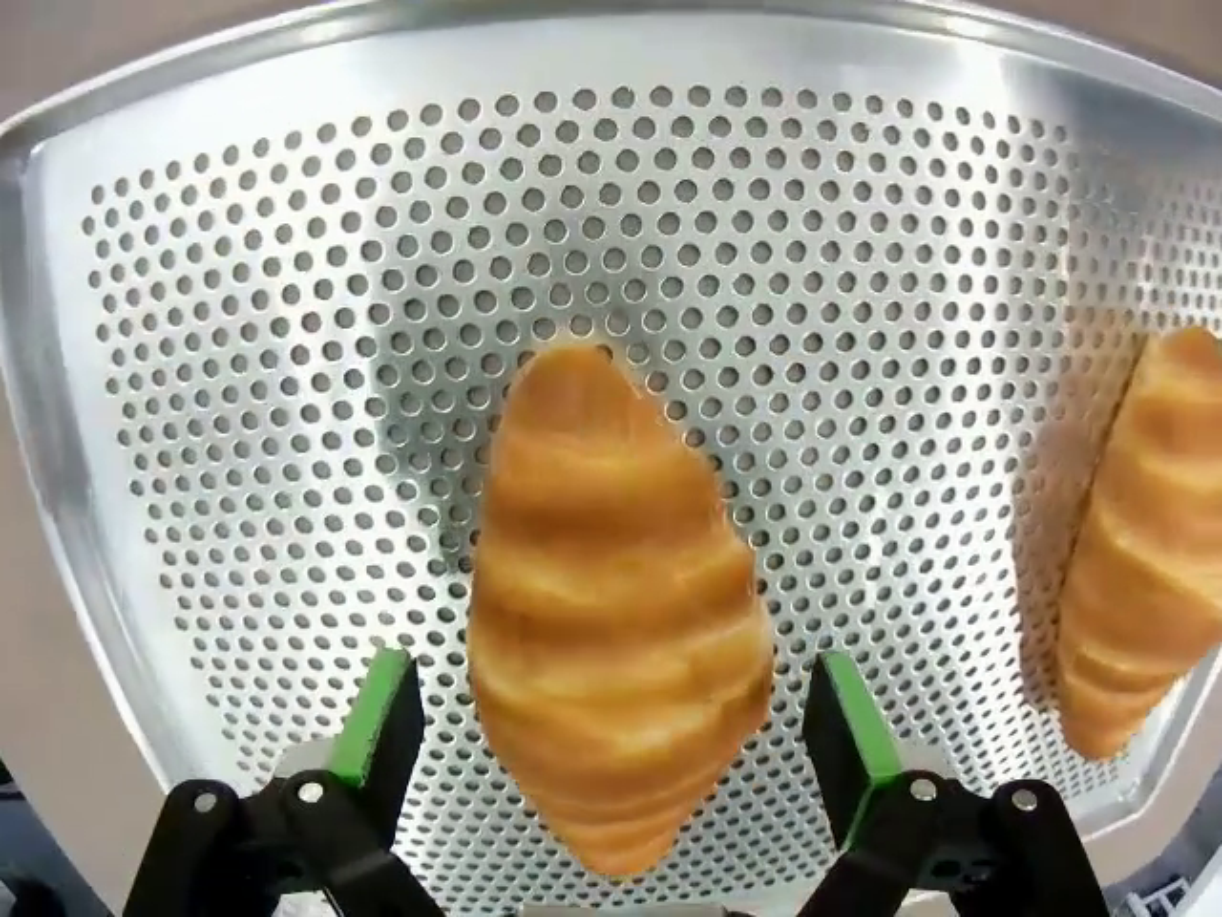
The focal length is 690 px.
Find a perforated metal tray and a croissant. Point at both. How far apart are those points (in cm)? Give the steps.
Perforated metal tray: pixel (884, 237), depth ≈ 14.4 cm
Croissant: pixel (621, 631), depth ≈ 12.7 cm
Gap across the image ≈ 10.3 cm
Depth gap = 14.4 - 12.7 = 1.7 cm
Total distance = √(gap across the image² + depth gap²) = √(10.3² + 1.7²) = 10.4 cm
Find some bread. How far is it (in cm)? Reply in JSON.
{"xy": [1142, 581], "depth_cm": 14.6}
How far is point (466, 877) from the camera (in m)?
0.21
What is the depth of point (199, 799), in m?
0.08
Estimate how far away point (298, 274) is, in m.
0.14
